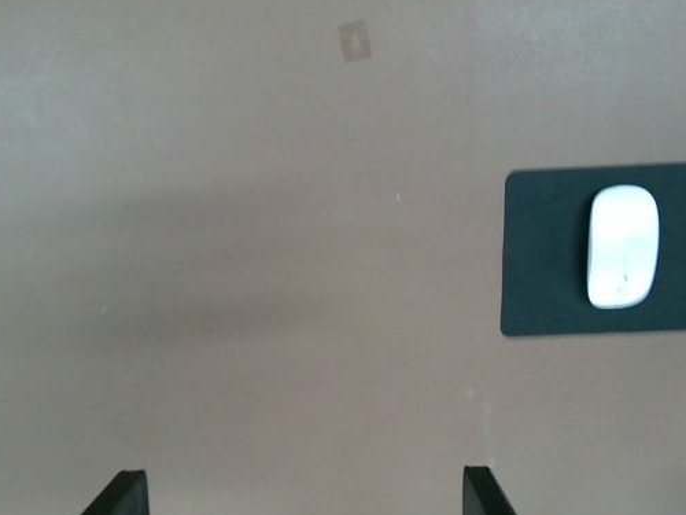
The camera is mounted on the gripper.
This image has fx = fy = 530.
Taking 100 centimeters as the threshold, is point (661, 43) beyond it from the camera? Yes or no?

No.

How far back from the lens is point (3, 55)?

45.8 centimeters.

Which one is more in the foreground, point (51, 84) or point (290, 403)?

Point (51, 84).

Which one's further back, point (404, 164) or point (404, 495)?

Point (404, 495).

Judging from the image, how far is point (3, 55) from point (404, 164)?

35.8 centimeters.

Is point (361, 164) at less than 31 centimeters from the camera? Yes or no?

No.

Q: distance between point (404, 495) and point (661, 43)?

49.5 centimeters.

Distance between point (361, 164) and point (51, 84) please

27.8 centimeters.

